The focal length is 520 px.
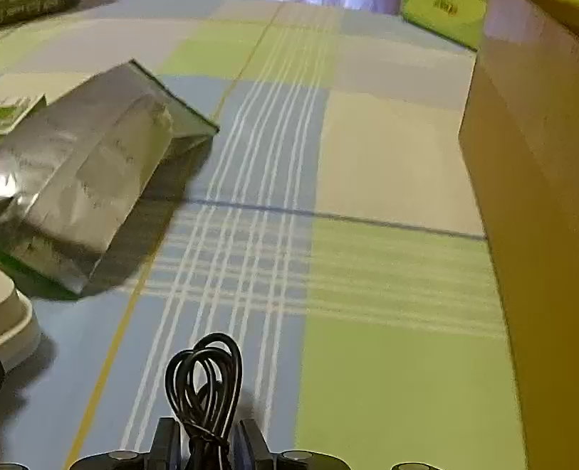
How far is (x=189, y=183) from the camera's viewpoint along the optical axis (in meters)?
0.30

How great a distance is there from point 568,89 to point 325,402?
6.18 inches

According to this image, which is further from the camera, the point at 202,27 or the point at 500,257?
the point at 202,27

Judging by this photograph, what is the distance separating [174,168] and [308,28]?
320 mm

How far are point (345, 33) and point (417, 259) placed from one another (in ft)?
1.21

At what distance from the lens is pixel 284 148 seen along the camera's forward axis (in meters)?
0.34

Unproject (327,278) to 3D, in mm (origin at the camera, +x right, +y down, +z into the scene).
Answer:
(18, 20, 250)

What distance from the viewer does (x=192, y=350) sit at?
0.15 m

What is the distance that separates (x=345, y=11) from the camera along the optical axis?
635mm

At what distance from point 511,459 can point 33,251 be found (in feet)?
0.70

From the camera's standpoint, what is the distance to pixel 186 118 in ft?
1.05

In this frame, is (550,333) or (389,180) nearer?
(550,333)

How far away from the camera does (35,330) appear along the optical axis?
18.4 cm

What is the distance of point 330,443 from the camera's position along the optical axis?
0.592 ft

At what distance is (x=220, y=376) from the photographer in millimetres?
153

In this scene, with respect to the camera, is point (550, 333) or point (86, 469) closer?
point (86, 469)

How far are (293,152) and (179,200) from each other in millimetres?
87

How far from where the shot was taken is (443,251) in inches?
10.88

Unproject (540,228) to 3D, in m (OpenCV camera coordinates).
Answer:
(0.108, -0.006, 0.211)

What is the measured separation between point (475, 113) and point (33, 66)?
0.38 m

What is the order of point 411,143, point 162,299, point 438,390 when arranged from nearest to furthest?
point 438,390, point 162,299, point 411,143

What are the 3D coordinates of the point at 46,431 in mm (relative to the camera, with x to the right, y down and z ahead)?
(-87, 70, 168)

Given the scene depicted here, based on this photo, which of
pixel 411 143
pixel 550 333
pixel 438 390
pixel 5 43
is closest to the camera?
pixel 550 333
